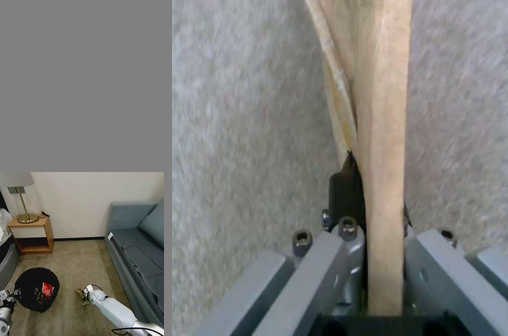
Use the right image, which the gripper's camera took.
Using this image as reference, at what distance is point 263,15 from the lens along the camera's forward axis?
0.565 feet

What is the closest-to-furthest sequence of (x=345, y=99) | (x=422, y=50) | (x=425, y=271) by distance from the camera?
(x=425, y=271) → (x=345, y=99) → (x=422, y=50)

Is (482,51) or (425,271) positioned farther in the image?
(482,51)

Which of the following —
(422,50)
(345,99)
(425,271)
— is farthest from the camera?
(422,50)

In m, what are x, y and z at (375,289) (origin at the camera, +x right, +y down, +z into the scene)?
(0.014, 0.037, 0.092)

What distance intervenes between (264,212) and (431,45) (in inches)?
5.90

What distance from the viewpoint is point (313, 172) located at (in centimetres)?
16.1

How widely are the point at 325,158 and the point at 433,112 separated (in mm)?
81

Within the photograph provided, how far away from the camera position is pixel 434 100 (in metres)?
0.163

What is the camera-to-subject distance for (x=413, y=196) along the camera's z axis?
6.20 inches

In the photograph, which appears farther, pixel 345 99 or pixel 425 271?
pixel 345 99

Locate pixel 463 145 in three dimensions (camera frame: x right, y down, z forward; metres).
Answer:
(0.086, -0.012, 0.159)

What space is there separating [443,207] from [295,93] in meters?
0.121

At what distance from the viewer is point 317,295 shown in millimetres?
67

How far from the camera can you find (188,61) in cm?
17.1

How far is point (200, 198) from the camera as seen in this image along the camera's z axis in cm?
16.2

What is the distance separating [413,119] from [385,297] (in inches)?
3.99

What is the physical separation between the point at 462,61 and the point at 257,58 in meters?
0.150

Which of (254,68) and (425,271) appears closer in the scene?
(425,271)

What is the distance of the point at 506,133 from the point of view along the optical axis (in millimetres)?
159

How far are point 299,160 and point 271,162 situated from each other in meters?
0.020

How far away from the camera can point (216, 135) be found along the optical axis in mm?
166

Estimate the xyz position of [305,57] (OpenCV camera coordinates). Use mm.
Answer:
(-25, -61, 168)
